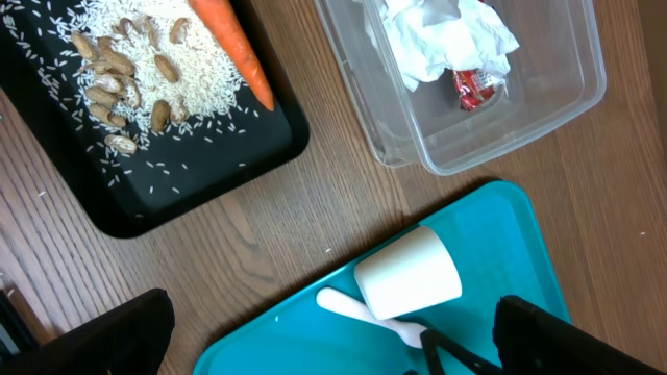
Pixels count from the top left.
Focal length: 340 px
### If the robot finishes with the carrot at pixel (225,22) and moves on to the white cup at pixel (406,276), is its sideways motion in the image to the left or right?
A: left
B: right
B

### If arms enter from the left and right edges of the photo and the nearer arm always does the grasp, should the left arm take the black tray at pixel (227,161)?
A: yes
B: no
A

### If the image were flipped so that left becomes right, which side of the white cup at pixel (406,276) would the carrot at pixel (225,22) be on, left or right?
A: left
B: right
B

